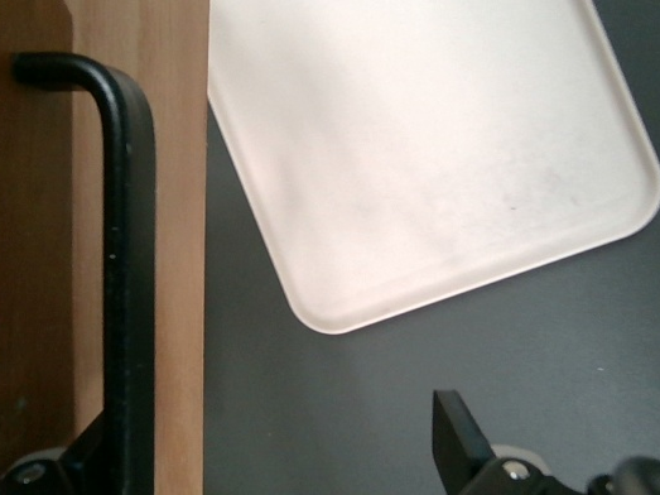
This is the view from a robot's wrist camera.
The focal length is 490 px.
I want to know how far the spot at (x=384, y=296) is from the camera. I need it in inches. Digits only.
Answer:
14.8
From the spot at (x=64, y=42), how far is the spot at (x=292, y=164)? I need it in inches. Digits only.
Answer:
9.9
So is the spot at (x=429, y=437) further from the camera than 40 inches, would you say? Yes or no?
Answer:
No.
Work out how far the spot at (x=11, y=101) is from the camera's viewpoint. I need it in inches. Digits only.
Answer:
4.5
